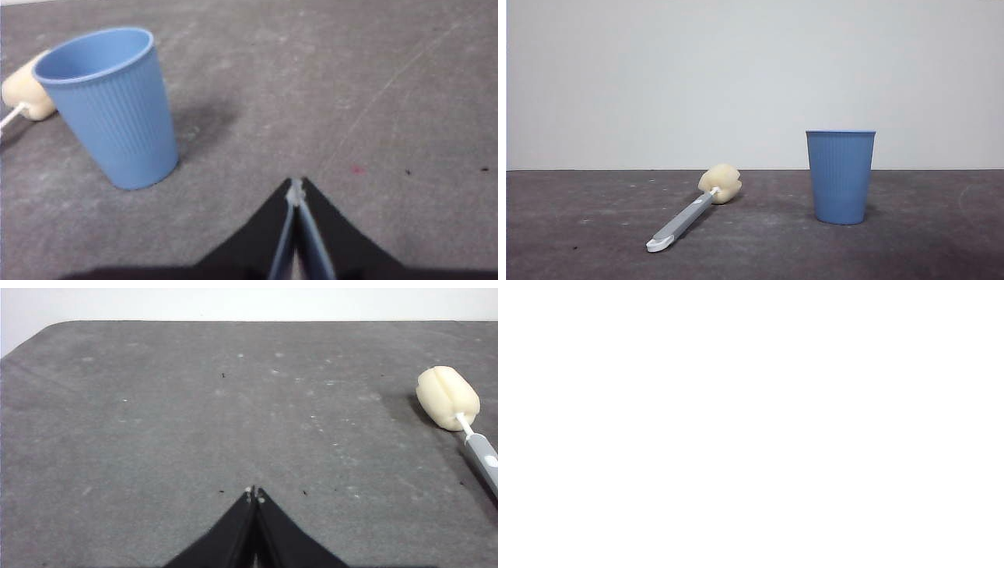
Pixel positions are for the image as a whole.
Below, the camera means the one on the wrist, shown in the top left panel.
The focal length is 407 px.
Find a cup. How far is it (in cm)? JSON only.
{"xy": [112, 106], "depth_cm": 26.6}
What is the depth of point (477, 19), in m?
0.486
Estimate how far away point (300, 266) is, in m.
0.123
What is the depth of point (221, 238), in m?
0.272
